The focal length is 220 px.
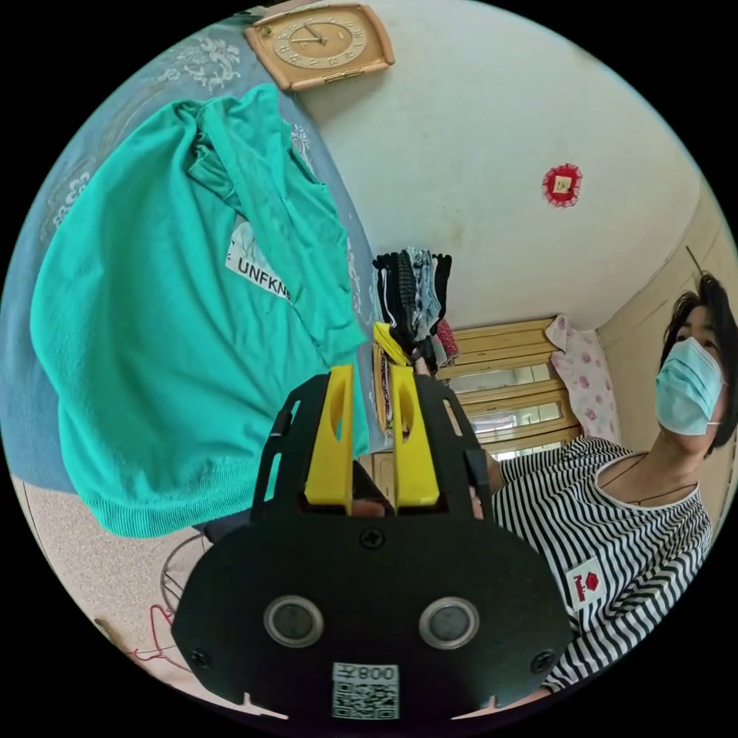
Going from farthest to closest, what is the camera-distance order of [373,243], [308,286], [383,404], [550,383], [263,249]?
[550,383] > [373,243] > [383,404] > [308,286] > [263,249]

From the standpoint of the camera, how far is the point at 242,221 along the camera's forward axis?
0.237 metres

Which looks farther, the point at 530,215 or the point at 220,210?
the point at 530,215

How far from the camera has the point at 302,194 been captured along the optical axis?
0.412 meters

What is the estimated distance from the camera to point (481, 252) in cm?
121.6

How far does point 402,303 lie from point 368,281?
0.204 m

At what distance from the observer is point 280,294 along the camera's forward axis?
325 mm

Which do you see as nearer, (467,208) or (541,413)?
(467,208)

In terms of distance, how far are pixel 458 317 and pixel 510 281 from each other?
0.685 metres

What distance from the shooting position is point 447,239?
44.32 inches

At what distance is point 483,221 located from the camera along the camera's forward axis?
0.966 meters

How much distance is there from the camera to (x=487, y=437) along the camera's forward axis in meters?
2.009

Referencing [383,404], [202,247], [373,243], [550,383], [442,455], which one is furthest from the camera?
[550,383]

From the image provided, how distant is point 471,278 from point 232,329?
5.712 ft

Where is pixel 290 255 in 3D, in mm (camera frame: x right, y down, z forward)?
(-154, -231, 360)

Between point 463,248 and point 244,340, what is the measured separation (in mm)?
1454

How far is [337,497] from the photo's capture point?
62mm

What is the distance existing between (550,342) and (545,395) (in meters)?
0.611

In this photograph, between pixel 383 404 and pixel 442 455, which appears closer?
pixel 442 455

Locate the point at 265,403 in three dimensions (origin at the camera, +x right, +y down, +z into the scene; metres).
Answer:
(-0.139, 0.035, 0.262)

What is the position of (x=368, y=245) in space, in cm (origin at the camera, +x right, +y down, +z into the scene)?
(-1.7, -75.9, 112.6)

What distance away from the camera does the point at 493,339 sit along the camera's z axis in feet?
7.052

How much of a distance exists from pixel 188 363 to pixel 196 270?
0.102 m
